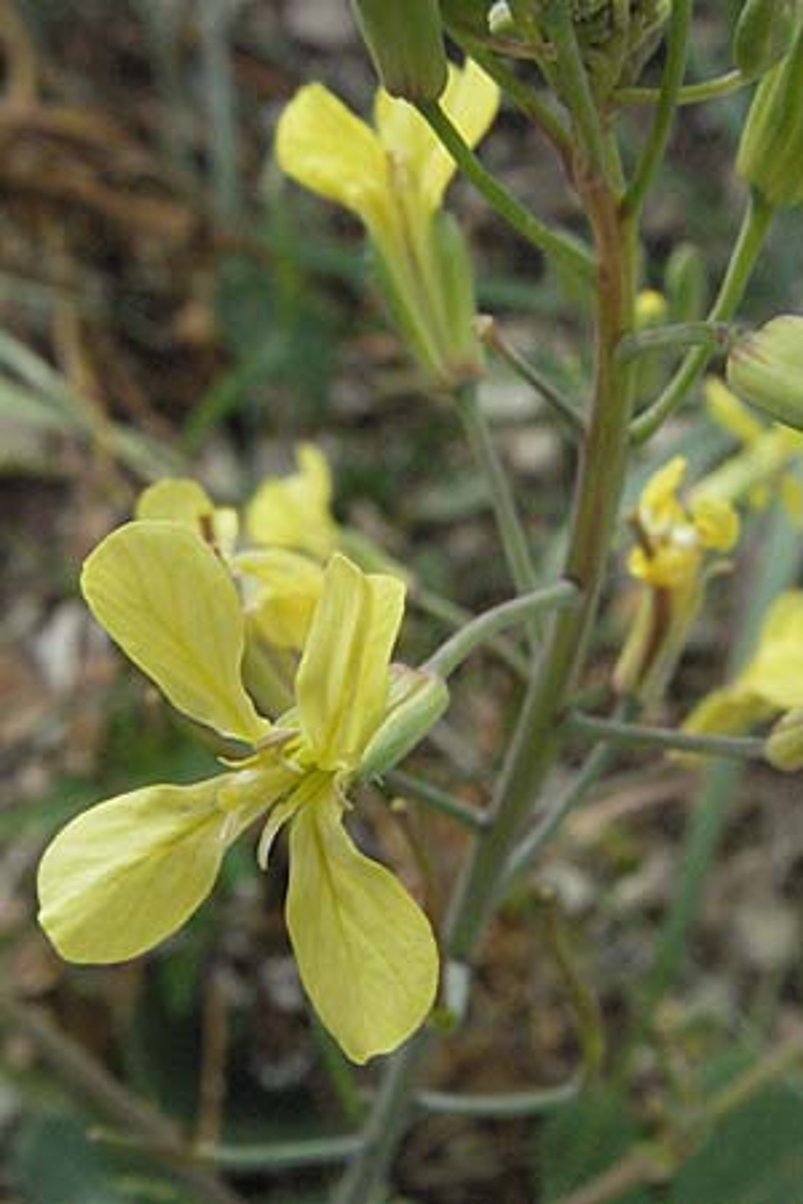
Operator: Ranking pixel (311, 750) and pixel (665, 568) by distance from the camera, which comes out farther?
Robot: Pixel (665, 568).
Operator: Ranking pixel (678, 600) and the yellow petal near (357, 937) by distance from the camera, which comes out farther?
Robot: Pixel (678, 600).
Operator: So how far away from us is the thin stem near (718, 314) in this picture in meters?
Robot: 0.140 metres.
